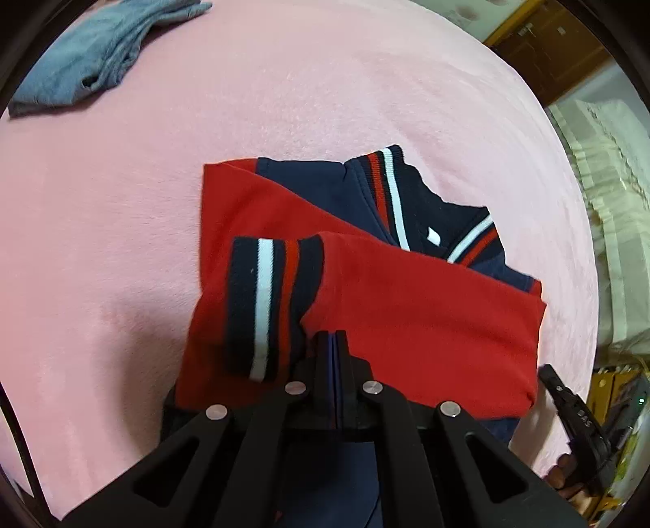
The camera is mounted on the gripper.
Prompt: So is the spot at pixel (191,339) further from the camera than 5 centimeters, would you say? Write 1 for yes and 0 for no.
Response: 1

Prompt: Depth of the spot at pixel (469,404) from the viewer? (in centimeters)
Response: Approx. 13.4 centimeters

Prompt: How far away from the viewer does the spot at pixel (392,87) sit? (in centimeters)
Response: Approx. 20.3 centimeters

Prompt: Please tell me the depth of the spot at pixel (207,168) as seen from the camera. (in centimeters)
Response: Approx. 14.3 centimeters

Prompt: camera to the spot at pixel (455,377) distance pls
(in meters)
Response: Approx. 0.137 meters

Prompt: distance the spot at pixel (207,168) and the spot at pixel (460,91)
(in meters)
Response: Approx. 0.364 meters

